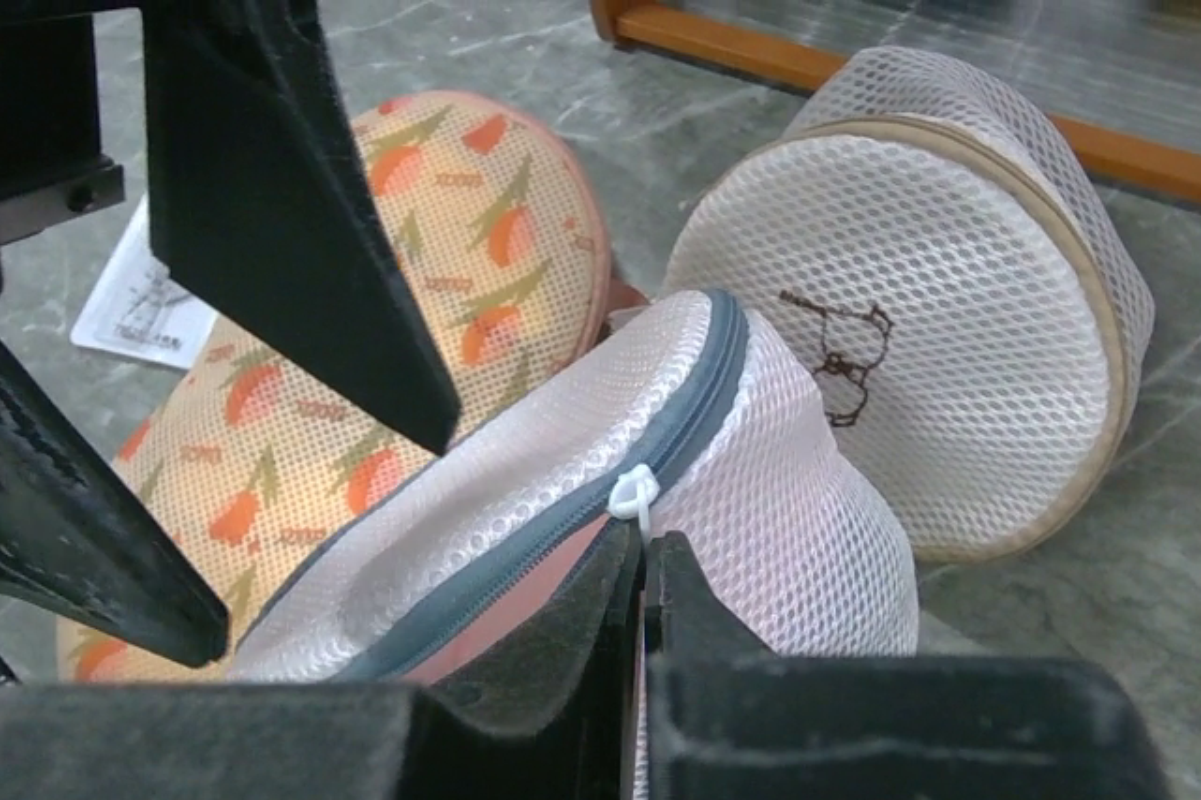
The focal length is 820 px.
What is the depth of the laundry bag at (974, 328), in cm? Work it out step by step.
True size ~ 13.6 cm
Edge pixels: (786, 131), (1106, 466)
Size in pixels = sqrt((1106 - 786)**2 + (466 - 131)**2) = 463 px
Depth = focal length * true size / size in pixels = 820 * 13.6 / 463 = 24.1 cm
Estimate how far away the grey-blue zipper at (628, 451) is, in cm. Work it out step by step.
True size ~ 9.2 cm
Edge pixels: (427, 659), (746, 331)
Size in pixels = sqrt((746 - 427)**2 + (659 - 331)**2) = 458 px
Depth = focal length * true size / size in pixels = 820 * 9.2 / 458 = 16.5 cm
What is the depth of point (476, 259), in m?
0.350
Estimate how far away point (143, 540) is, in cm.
10.9
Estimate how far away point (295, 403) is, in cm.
33.3
